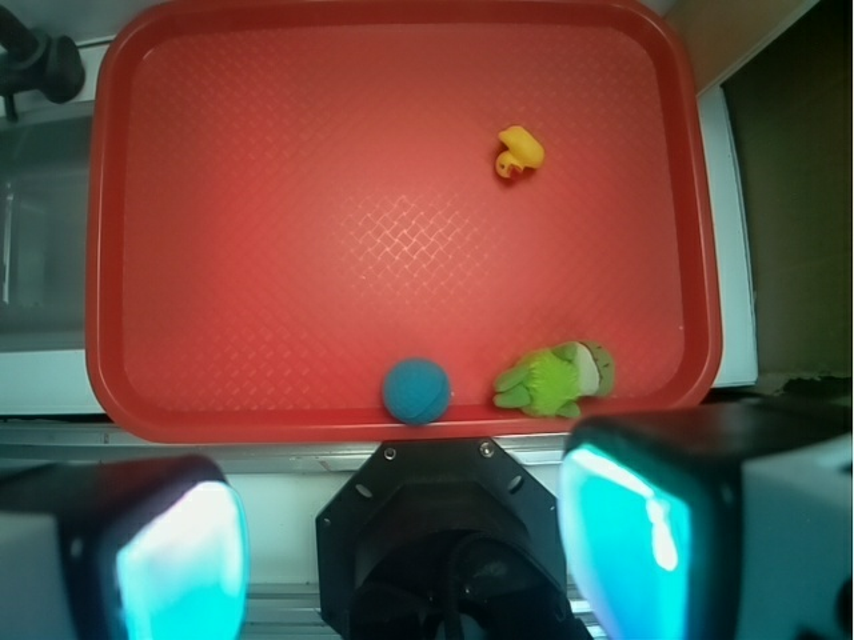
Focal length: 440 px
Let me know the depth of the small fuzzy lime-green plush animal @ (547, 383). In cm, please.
25.8 cm
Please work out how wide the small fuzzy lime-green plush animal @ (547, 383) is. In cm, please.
4.0 cm
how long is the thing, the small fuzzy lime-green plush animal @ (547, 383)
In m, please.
0.071 m
